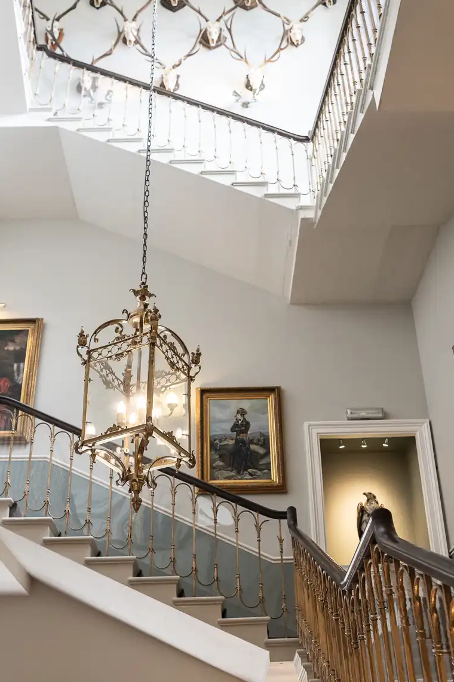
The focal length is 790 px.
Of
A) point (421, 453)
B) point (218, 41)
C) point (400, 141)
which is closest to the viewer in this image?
point (400, 141)

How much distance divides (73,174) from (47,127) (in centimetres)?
57

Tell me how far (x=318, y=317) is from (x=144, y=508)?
2666 mm

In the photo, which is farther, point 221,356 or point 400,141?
point 221,356

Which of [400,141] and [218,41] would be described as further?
[218,41]

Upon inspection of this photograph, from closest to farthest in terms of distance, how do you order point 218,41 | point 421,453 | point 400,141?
1. point 400,141
2. point 421,453
3. point 218,41

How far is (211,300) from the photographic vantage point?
27.3 ft

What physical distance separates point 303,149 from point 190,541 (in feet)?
13.3

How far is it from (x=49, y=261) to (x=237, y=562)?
415 cm

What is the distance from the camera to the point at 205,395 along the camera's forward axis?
7725mm

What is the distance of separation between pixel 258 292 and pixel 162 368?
131 cm

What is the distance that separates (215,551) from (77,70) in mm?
5561

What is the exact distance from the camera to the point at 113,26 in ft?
32.2

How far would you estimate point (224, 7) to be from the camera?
1003 cm

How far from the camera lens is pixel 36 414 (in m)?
6.44

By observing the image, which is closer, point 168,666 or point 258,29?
point 168,666

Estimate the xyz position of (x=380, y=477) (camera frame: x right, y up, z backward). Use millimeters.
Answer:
(1618, -1443, -8263)

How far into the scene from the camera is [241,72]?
963cm

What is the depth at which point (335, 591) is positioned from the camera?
3947mm

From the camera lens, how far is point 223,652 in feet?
19.4

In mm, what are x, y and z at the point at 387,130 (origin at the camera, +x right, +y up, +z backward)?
(1137, 1467, -5782)

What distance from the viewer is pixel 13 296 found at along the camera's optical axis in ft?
27.7

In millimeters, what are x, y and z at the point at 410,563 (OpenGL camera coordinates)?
(592, -714, -2493)
